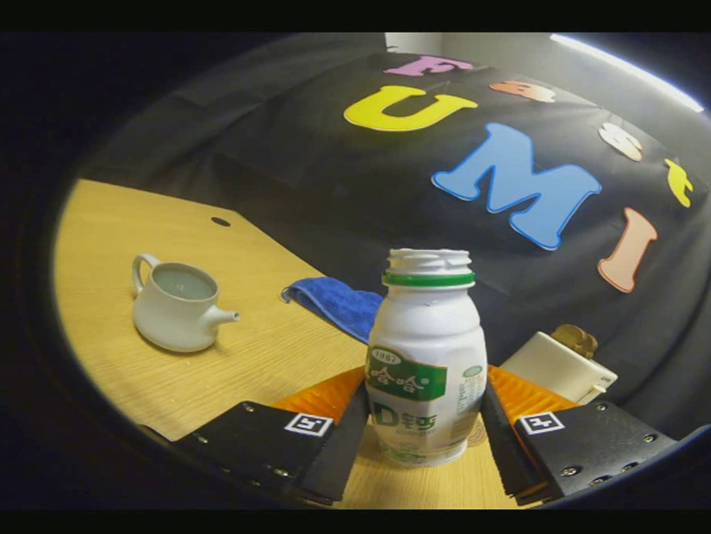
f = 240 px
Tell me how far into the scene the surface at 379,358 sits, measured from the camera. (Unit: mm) Roughly 96 mm from the viewpoint.
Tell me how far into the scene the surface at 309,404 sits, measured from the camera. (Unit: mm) Roughly 91 mm from the viewpoint.
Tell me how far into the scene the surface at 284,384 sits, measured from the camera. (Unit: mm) Roughly 186 mm from the viewpoint.
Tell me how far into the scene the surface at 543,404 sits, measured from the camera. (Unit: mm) Roughly 60 mm from the viewpoint.
